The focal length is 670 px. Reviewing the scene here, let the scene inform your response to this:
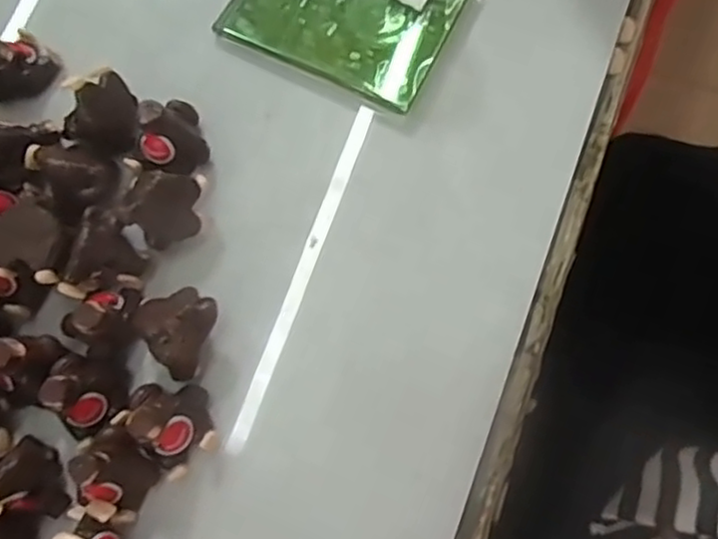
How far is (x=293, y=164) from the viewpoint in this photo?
0.209 meters

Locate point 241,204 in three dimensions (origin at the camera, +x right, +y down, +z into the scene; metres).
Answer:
(-0.036, -0.020, 0.204)

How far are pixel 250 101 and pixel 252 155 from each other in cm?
1.8

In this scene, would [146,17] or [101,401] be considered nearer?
[101,401]

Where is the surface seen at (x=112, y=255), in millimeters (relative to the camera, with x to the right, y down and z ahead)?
(-69, -4, 187)

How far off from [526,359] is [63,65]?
172mm

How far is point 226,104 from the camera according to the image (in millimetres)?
211

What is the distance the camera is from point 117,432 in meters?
0.177

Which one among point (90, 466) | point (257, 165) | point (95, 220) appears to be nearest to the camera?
point (90, 466)

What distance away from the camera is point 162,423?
0.170 m

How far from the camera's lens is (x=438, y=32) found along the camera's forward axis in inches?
8.15

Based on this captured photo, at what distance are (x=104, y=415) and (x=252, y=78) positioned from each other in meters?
0.111

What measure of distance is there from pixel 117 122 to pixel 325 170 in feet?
0.210

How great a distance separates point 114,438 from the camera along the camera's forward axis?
17.6cm

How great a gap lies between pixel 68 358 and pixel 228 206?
63 mm

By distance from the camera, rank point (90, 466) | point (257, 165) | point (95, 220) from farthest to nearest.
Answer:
point (257, 165)
point (95, 220)
point (90, 466)

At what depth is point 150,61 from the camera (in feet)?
0.706

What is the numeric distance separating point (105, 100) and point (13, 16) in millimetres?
60

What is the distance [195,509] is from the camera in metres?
0.181

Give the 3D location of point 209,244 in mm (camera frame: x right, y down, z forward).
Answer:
(-45, -8, 200)

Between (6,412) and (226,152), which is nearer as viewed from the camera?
(6,412)

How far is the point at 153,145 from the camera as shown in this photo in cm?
19.6

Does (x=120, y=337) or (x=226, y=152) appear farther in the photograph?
(x=226, y=152)
